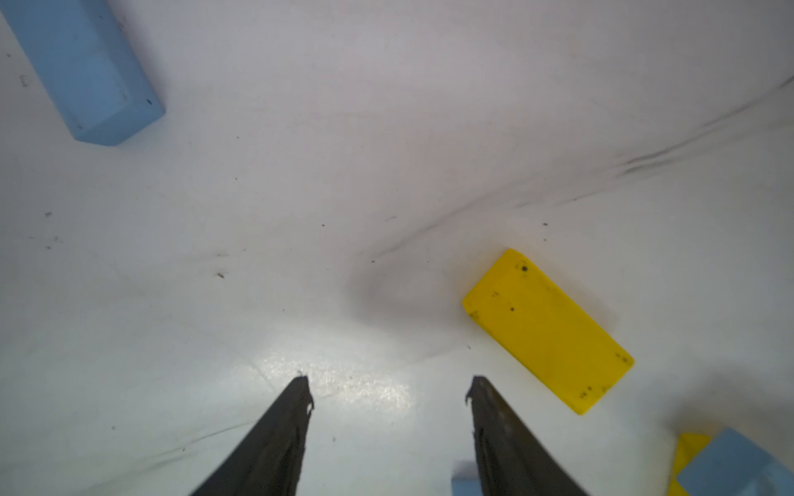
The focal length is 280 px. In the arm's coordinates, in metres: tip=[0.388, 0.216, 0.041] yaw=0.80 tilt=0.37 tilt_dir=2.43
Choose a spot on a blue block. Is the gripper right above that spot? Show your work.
Blue block: pixel (87, 66)
Spot straight below the gripper: (391, 351)
Offset right in the image ≈ -0.110 m
Offset up in the image ≈ 0.106 m
Image right, in the arm's axes = (cos(yaw), sin(yaw)) = (cos(0.80), sin(0.80)) = (0.697, 0.717)
Image up, in the arm's axes = (-sin(yaw), cos(yaw)) = (-0.717, 0.697)
Move = offset right × image right + offset up × image up = -0.110 × (0.697, 0.717) + 0.106 × (-0.717, 0.697) = (-0.153, -0.005) m
New position = tip + move = (0.388, 0.216) + (-0.153, -0.005) = (0.235, 0.211) m
Length of the move = √((-0.153)² + (-0.005)²) = 0.153 m
Lined up (within 0.02 m)? 0.153 ≥ 0.02, so no
